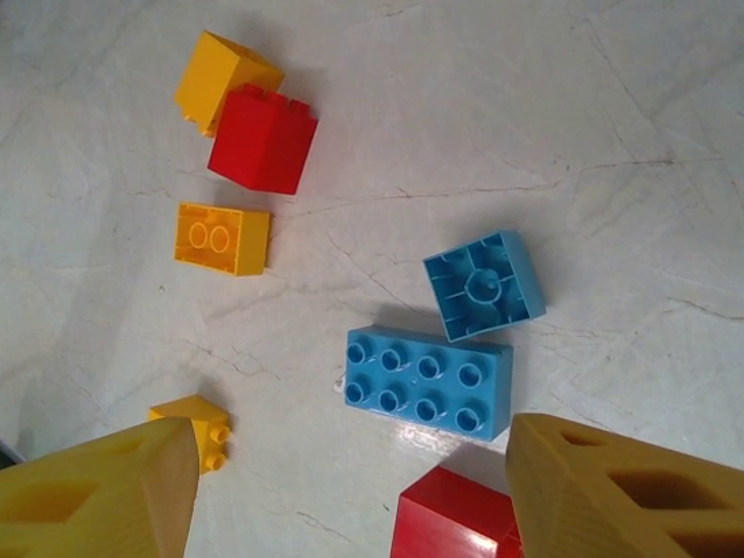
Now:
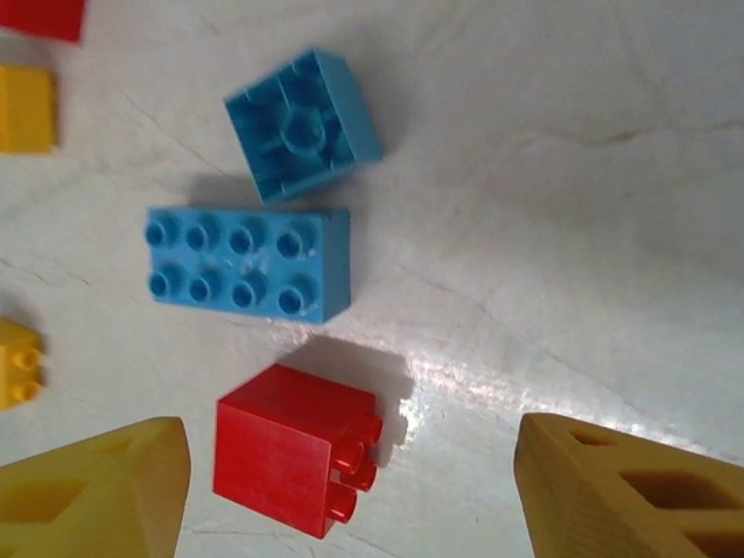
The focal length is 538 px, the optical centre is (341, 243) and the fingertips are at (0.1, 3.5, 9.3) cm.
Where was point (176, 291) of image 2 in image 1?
[368, 399]
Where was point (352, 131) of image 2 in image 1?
[527, 294]
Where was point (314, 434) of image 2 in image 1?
[482, 533]
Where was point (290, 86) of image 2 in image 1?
[474, 251]
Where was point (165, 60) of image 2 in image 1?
[364, 213]
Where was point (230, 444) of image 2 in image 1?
[407, 532]
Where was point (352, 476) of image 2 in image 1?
out of view
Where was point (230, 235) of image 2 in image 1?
[419, 361]
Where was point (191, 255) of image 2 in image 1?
[383, 372]
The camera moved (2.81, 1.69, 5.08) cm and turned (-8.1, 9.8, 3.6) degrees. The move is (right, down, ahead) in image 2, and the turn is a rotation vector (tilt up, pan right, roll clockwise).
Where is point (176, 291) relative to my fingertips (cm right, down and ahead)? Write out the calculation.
In image 1: (368, 399)
Lens distortion: small
With the camera's turn undone = (368, 399) rotated by (8.1, -9.8, -3.6) degrees = (283, 321)
Shift in x = 283 - 176 = 107 px
Pixels from centre = 283 - 341 = -58 px
Depth = (focal length * move right - pixels from centre * move ahead) / shift = (538 * 2.81 - (-58) * 5.08) / 107 = (1511.78 - (-294.64)) / 107 = 1806.42 / 107 = 16.9 cm
Right of the camera = (x - centre x) * depth / focal length = (176 - 341) * 16.9 / 538 = -5.2 cm
Down from the camera = (y - centre y) * depth / focal length = (291 - 243) * 16.9 / 538 = 1.5 cm
Offset = (right, down, depth) - fingertips = (-5.2, 1.5, 16.9) - (0.1, 3.5, 9.3) = (-5.3, -2.0, 7.6) cm
Would the fingertips close on that exact spot? no
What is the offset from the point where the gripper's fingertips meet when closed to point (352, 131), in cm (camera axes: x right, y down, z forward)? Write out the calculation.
In image 1: (527, 294)
Lens distortion: small
With the camera's turn undone = (527, 294) rotated by (8.1, -9.8, -3.6) degrees = (429, 209)
Shift in y = 209 - 131 = 78 px
Pixels from centre = 209 - 243 = -34 px
Depth = (focal length * move down - pixels from centre * move ahead) / shift = (538 * 1.69 - (-34) * 5.08) / 78 = (909.22 - (-172.72)) / 78 = 1081.94 / 78 = 13.9 cm
Right of the camera = (x - centre x) * depth / focal length = (352 - 341) * 13.9 / 538 = 0.3 cm
Down from the camera = (y - centre y) * depth / focal length = (131 - 243) * 13.9 / 538 = -2.9 cm
Offset = (right, down, depth) - fingertips = (0.3, -2.9, 13.9) - (0.1, 3.5, 9.3) = (0.2, -6.4, 4.6) cm
Would the fingertips close on that exact spot? no
